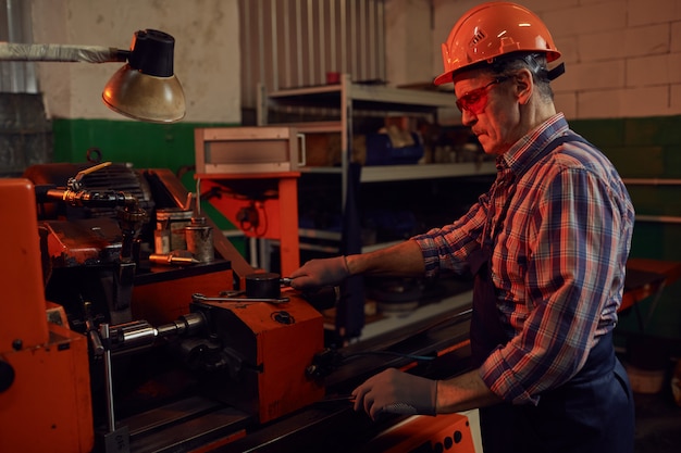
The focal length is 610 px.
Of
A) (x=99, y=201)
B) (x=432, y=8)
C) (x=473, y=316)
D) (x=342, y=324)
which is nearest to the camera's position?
(x=99, y=201)

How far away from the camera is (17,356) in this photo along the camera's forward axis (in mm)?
818

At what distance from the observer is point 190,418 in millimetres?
1150

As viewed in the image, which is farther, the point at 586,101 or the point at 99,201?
the point at 586,101

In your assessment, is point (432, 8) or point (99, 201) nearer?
point (99, 201)

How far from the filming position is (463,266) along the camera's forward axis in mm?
1508

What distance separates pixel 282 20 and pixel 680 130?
2.35 metres

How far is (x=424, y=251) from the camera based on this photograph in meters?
1.51

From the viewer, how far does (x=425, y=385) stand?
41.3 inches

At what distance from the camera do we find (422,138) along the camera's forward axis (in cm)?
342

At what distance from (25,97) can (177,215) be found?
1.82 metres

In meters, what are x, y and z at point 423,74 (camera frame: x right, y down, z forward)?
(0.60, -1.10, 4.42)

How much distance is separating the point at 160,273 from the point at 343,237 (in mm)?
1816

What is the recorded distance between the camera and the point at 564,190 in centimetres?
100

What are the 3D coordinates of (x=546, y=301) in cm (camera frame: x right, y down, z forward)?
(33, 12, 99)

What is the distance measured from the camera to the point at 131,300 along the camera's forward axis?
1.17 meters

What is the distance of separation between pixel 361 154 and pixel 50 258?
2.21m

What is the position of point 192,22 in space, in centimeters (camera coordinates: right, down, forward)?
(-74, -102, 306)

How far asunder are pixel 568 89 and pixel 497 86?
2.91 meters

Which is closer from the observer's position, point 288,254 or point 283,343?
point 283,343

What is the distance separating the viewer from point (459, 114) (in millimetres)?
4289

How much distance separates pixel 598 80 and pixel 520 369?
10.3 ft

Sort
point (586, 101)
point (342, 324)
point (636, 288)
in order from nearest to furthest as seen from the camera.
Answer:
1. point (636, 288)
2. point (342, 324)
3. point (586, 101)
